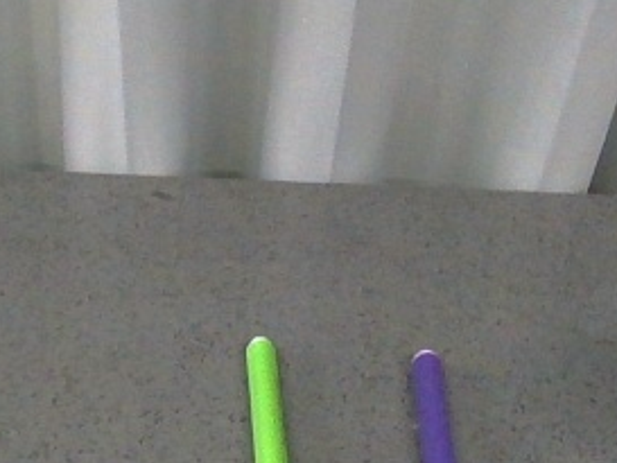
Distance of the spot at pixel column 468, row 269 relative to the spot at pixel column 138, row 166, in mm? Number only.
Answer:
239
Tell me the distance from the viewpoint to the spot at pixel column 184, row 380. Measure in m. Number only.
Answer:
0.480
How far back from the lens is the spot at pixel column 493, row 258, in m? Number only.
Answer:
0.613
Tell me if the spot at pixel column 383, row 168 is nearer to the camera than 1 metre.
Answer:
yes
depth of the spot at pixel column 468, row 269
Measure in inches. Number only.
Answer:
23.5
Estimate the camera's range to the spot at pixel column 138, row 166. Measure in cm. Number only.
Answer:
64.1
